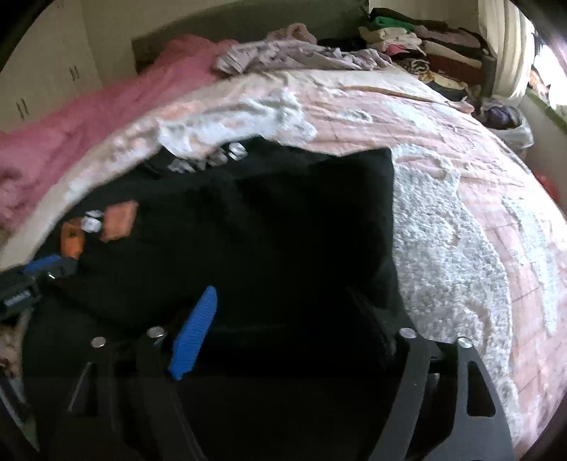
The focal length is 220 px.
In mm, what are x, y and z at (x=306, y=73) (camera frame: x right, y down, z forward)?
(78, -503, 550)

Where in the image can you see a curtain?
(510,53)

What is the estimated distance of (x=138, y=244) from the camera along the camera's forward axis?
0.153 meters

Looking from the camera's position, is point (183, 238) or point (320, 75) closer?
point (183, 238)

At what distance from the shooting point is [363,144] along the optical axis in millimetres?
228

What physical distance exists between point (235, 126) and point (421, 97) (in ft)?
1.492

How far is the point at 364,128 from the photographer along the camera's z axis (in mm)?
258

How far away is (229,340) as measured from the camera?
0.106 meters

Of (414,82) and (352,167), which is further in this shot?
(414,82)

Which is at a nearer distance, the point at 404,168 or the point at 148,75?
the point at 404,168

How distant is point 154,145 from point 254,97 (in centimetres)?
23.2

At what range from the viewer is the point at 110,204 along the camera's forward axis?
0.638ft

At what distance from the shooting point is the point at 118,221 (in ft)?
0.570

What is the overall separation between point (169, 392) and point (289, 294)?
87 mm

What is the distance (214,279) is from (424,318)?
133 mm

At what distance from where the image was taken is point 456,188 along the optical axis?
0.552 feet

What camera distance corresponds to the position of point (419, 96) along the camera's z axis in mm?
374

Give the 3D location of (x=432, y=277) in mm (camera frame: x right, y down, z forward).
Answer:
(102, 30, 119)
